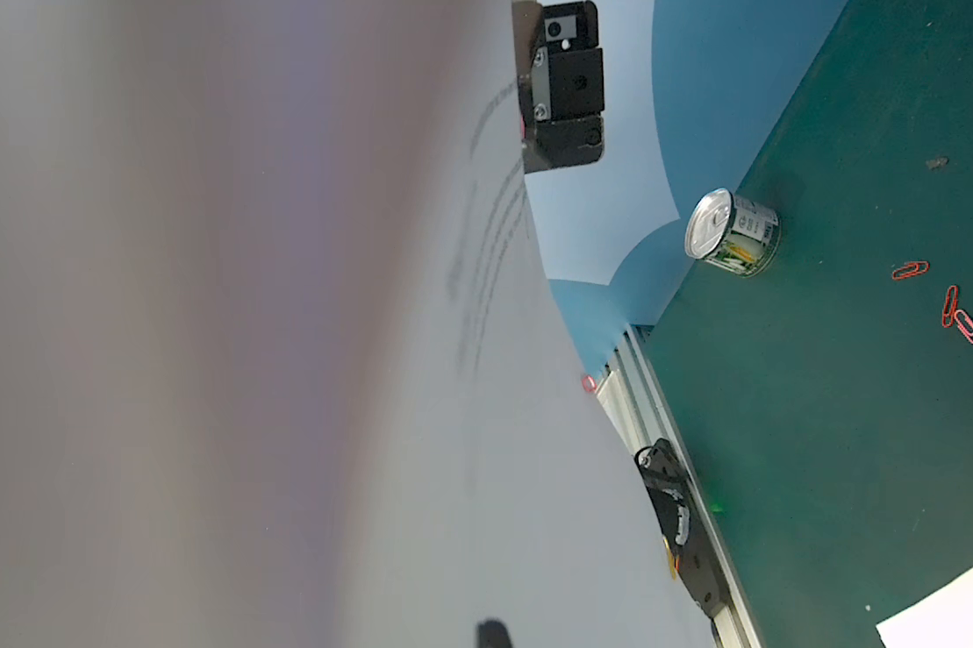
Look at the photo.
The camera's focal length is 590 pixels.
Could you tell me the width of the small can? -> ~9 centimetres
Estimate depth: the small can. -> ~60 centimetres
